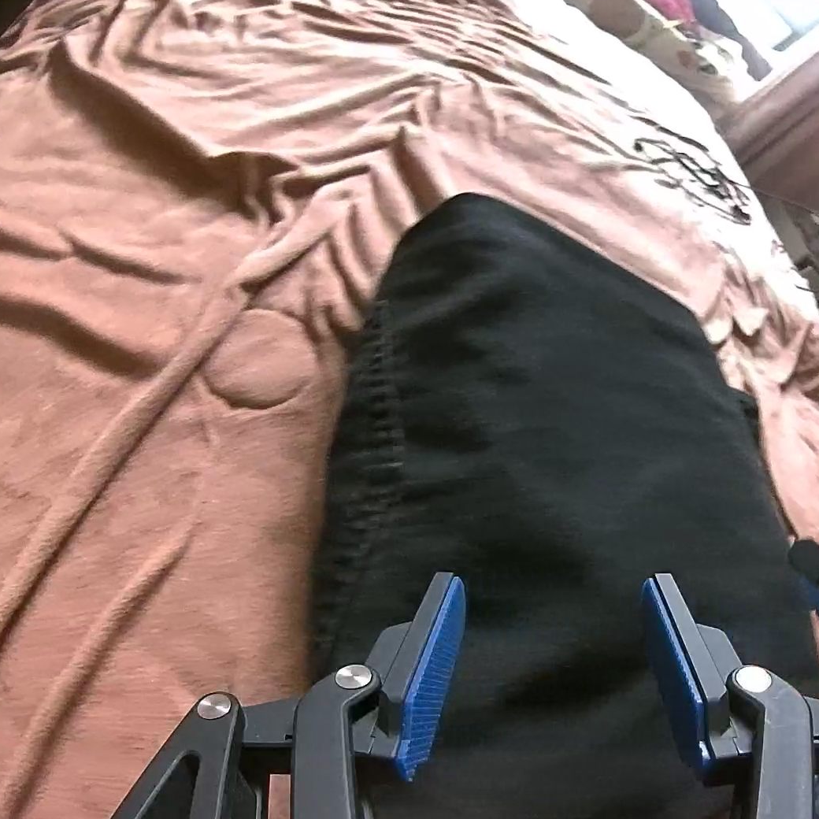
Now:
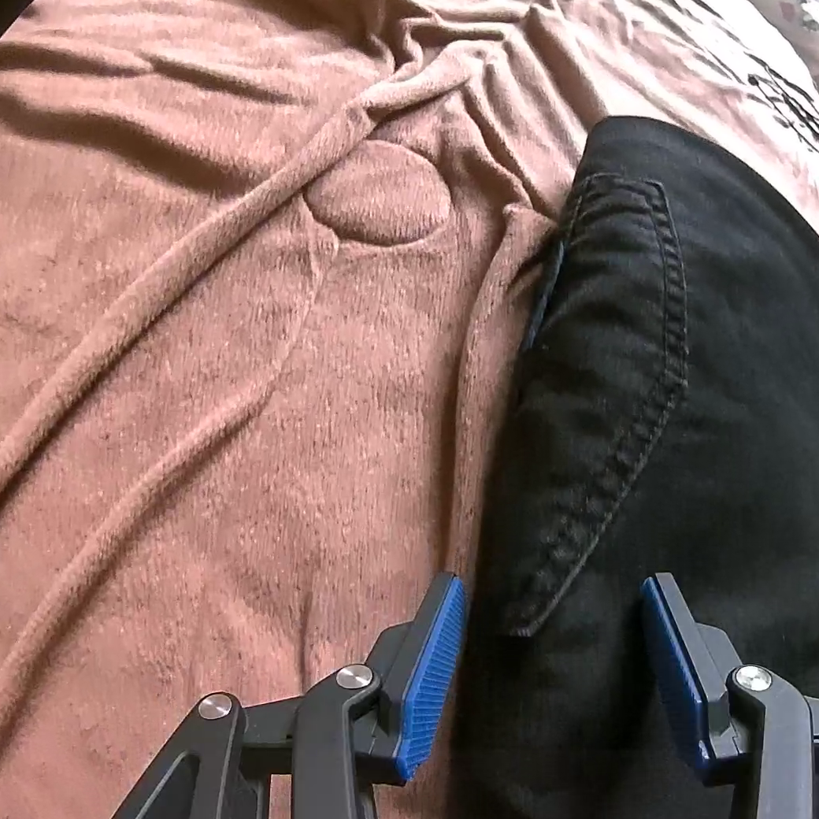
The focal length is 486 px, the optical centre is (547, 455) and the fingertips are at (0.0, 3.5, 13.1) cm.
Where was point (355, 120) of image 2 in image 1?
[232, 299]
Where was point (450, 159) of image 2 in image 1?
[314, 317]
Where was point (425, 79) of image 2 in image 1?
[291, 241]
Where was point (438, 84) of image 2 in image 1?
[302, 243]
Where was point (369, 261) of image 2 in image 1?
[253, 424]
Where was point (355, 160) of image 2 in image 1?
[236, 332]
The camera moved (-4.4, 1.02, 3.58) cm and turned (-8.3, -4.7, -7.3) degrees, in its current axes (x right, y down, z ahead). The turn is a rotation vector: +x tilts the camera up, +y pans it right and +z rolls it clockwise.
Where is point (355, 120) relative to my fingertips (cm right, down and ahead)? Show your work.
Match in image 1: (232, 299)
Lens distortion: too large to triangulate
Estimated depth ≈ 13.6 cm
Right of the camera ≈ -7.0 cm
Down from the camera ≈ -12.2 cm
From the fingertips = (right, down, depth) - fingertips = (-7.0, -12.2, 13.6) - (0.0, 3.5, 13.1) = (-7.0, -15.7, 0.5) cm
Between the fingers? no
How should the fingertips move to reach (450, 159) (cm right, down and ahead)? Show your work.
Match in image 1: (314, 317)
Lens distortion: too large to triangulate
Estimated depth ≈ 16.5 cm
Right of the camera ≈ -3.9 cm
Down from the camera ≈ -11.8 cm
From the fingertips = (right, down, depth) - fingertips = (-3.9, -11.8, 16.5) - (0.0, 3.5, 13.1) = (-3.9, -15.3, 3.4) cm
Between the fingers? no
